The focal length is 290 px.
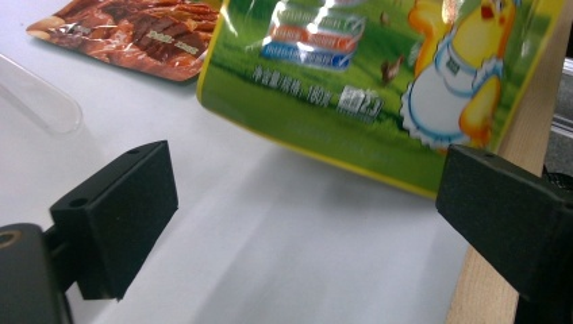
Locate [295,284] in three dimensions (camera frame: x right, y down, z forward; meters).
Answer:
(0.004, 0.056, 0.134)

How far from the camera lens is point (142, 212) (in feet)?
0.259

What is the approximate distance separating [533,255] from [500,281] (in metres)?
0.091

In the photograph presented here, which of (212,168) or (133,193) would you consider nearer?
(133,193)

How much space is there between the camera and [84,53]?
223mm

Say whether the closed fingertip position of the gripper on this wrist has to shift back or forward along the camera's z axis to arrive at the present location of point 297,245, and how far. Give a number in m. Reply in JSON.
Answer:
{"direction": "forward", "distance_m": 0.033}

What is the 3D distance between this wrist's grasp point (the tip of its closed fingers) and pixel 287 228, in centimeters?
5.0

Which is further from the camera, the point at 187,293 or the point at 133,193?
the point at 187,293

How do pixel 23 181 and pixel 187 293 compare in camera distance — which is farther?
pixel 23 181

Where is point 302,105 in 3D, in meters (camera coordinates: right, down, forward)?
(0.007, -0.026, 0.134)

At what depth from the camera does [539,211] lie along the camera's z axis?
0.210 feet

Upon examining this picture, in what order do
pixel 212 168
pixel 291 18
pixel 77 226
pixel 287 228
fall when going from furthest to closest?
pixel 212 168 → pixel 287 228 → pixel 291 18 → pixel 77 226

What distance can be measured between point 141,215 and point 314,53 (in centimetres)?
9.6

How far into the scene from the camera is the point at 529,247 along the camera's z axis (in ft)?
0.217

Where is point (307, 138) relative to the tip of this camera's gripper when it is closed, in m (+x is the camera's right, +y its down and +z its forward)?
(0.000, -0.013, 0.027)

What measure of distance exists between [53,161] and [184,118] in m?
0.079

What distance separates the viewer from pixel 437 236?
0.147 metres

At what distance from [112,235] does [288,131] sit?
0.288 feet

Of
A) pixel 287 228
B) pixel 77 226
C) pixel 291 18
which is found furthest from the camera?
pixel 287 228

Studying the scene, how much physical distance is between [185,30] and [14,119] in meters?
0.131

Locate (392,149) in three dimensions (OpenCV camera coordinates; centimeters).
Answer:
(5.0, -0.6, 13.9)

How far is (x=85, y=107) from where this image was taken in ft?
0.644

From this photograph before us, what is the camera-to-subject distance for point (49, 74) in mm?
215

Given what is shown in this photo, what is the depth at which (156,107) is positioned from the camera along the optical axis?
0.647ft

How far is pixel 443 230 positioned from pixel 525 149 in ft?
0.288

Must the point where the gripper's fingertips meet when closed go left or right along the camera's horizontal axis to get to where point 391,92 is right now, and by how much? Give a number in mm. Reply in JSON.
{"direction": "right", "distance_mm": 38}

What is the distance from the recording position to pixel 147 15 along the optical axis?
24.0 centimetres
